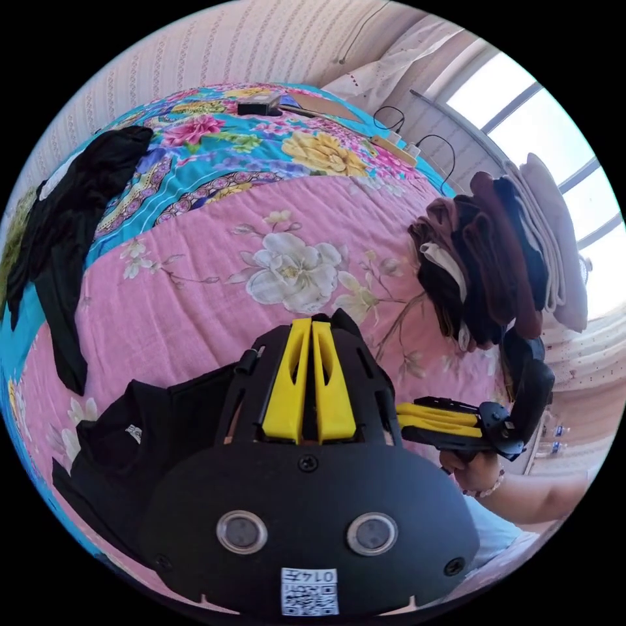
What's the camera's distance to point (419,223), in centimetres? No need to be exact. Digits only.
35

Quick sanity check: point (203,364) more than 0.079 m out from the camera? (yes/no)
yes

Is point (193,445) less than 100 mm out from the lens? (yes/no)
no

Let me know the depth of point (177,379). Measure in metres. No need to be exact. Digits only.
0.17

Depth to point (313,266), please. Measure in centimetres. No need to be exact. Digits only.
25

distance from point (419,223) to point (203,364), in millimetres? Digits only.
489

